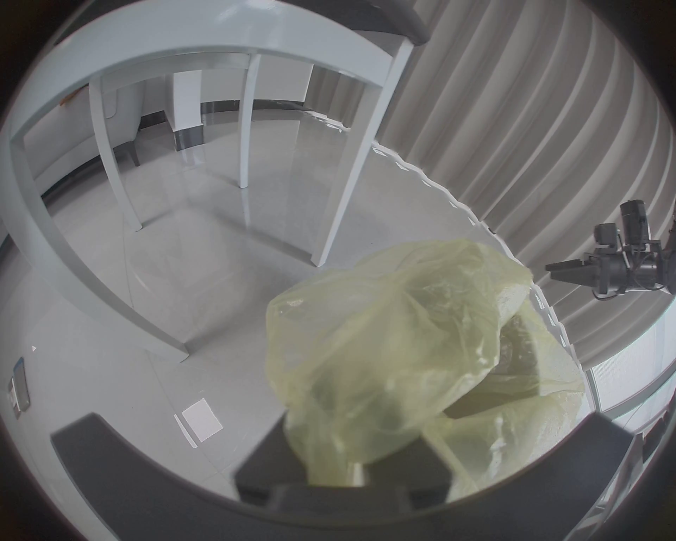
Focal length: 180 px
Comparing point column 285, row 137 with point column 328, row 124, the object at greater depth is point column 328, row 124.
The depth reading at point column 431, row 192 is 100.3 cm.
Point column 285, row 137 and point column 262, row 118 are 47.2 cm apart.
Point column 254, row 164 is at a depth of 61.6 cm.
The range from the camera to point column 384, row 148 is 120.8 cm.
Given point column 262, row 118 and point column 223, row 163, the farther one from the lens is point column 262, row 118.
